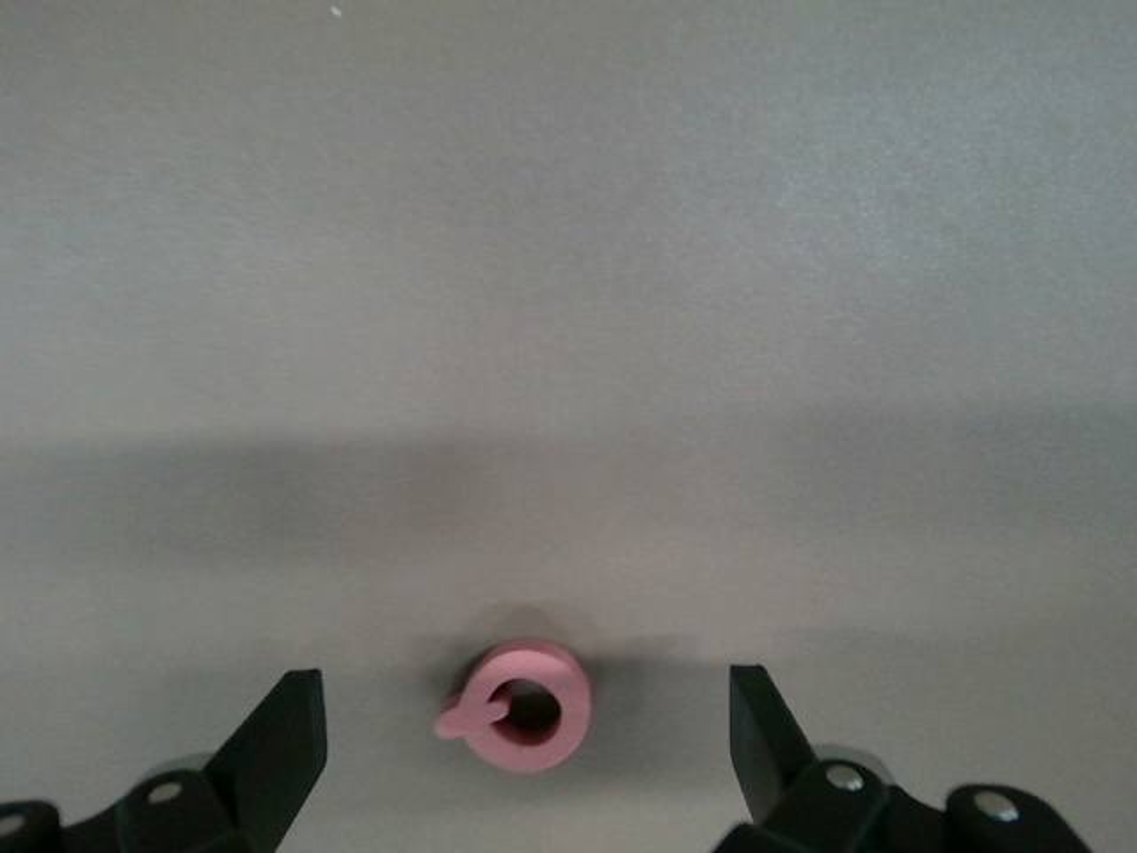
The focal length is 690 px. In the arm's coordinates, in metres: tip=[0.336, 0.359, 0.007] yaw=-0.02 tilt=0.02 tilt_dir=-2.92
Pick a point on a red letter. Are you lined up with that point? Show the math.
Red letter: pixel (556, 733)
Going straight down, the gripper lands at: (529, 665)
Gap right in the image ≈ 0.006 m
Gap up in the image ≈ -0.018 m
Image right, in the arm's axes = (cos(yaw), sin(yaw)) = (cos(-0.02), sin(-0.02)) = (1.000, -0.020)
Image up, in the arm's axes = (-sin(yaw), cos(yaw)) = (0.020, 1.000)
Move = gap right × image right + gap up × image up = 0.006 × (1.000, -0.020) + (-0.018) × (0.020, 1.000) = (0.006, -0.018) m
Goal = tip + move = (0.336, 0.359) + (0.006, -0.018) = (0.342, 0.341) m
Distance to move = √(0.006² + (-0.018)²) = 0.019 m
Lined up (within 0.02 m)? 0.019 < 0.02, so yes
